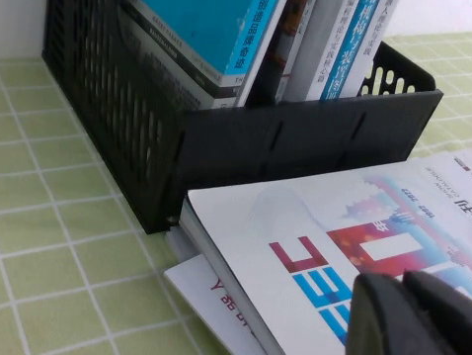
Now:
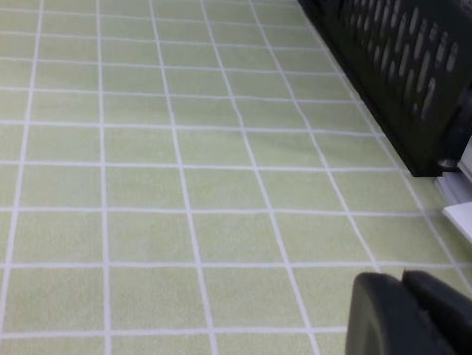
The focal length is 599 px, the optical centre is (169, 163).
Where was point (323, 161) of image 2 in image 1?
[66, 235]
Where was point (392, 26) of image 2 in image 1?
[115, 95]
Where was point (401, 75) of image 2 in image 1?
[127, 141]
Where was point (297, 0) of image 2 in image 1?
[41, 56]
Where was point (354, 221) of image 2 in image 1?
[93, 295]
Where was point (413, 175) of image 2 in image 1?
[146, 233]
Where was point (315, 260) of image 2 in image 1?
[56, 347]
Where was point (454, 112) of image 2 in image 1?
[166, 181]
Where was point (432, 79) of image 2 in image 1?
[149, 148]
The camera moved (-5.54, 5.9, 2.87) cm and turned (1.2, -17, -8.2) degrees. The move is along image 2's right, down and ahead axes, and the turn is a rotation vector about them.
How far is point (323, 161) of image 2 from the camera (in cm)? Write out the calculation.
Same point in image 1: (66, 235)
Lens distortion: small
With the camera's turn undone = (66, 235) rotated by (-1.2, 17, 8.2) degrees = (234, 244)
Disparity in x = 234 - 323 = -89 px
Pixels from centre = 234 - 169 = 65 px
Depth = (focal length * move right - pixels from centre * move ahead) / disparity = (599 * (-5.54) - 65 * 2.87) / (-89) = (-3318.46 - 186.55) / (-89) = -3505.01 / (-89) = 39.4 cm
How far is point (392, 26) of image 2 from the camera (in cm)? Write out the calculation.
Same point in image 1: (115, 95)
Lens distortion: small
With the camera's turn undone = (115, 95) rotated by (-1.2, 17, 8.2) degrees = (304, 112)
Disparity in x = 304 - 392 = -88 px
Pixels from centre = 304 - 169 = 135 px
Depth = (focal length * move right - pixels from centre * move ahead) / disparity = (599 * (-5.54) - 135 * 2.87) / (-88) = (-3318.46 - 387.45) / (-88) = -3705.91 / (-88) = 42.1 cm
